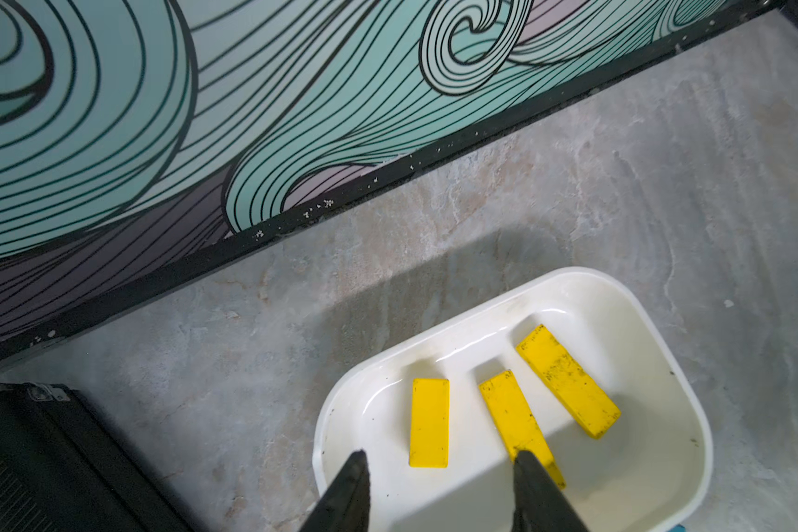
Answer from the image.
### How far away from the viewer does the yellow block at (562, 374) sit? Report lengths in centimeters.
25.8 cm.

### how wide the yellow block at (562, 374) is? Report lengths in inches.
1.2 in.

